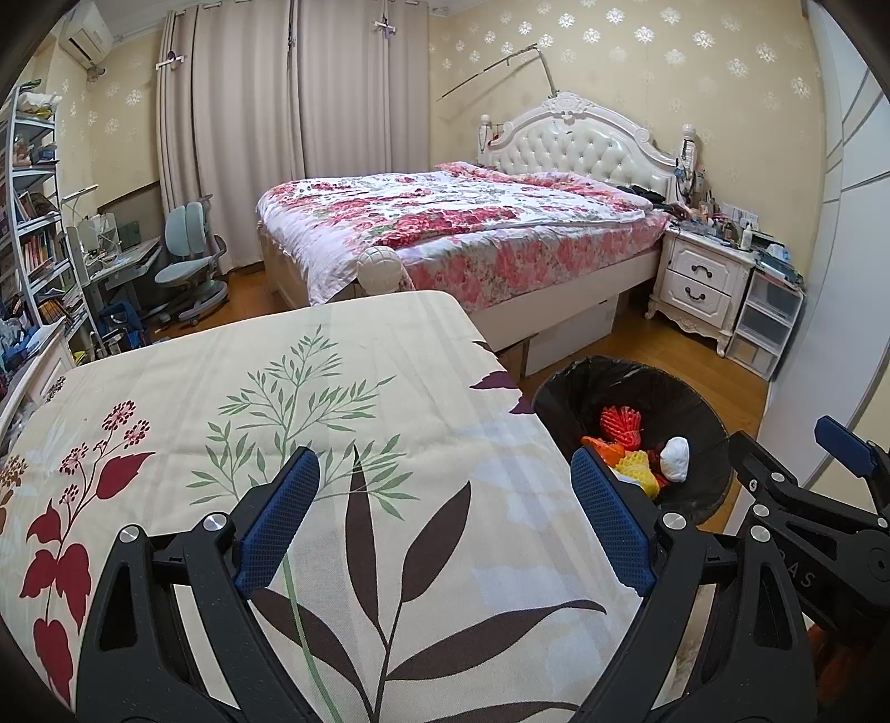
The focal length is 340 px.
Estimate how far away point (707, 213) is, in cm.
142.0
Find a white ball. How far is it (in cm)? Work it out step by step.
Location: (378, 265)
Edge pixels: (357, 270), (403, 270)
Span in the image = 403 - 357 = 46 px
Actual span ≈ 9.0 cm
Distance from the camera = focal length · actual span / span in the image = 340 · 9.0 / 46 = 66.5 cm
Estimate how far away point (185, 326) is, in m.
1.804
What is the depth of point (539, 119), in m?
2.115
